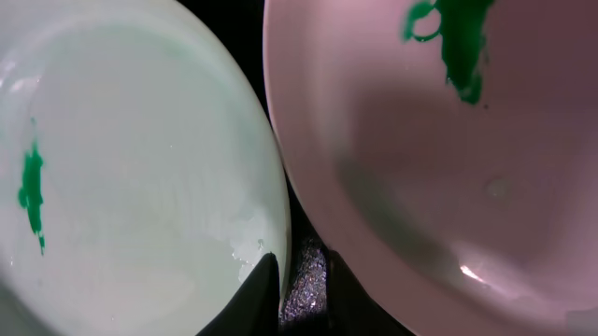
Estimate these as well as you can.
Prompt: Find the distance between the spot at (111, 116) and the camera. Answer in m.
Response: About 0.12 m from the camera.

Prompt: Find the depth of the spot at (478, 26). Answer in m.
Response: Roughly 0.08 m.

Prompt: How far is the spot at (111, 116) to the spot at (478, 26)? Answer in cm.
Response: About 13 cm apart.

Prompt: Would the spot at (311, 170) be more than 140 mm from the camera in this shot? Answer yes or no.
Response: no

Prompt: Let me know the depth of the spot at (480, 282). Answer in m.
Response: The depth is 0.09 m.

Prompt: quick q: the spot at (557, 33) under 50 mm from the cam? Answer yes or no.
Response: no

